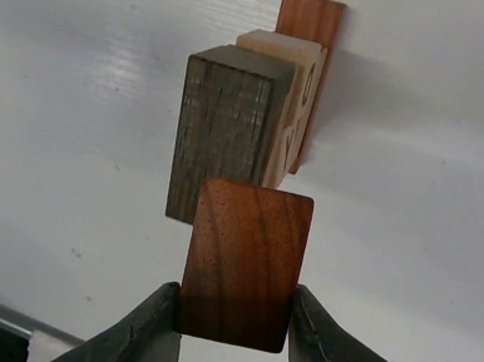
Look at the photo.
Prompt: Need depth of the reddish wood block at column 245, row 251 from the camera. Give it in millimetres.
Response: Approximately 130 mm.

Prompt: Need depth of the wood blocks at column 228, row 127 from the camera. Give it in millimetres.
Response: Approximately 161 mm.

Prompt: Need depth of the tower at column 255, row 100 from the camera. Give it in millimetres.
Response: Approximately 155 mm.

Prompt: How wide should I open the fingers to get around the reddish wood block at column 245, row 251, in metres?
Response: Approximately 0.030 m.

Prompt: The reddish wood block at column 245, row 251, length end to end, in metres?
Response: Approximately 0.043 m.

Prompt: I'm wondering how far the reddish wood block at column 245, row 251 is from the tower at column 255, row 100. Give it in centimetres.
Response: Approximately 5.3 cm.

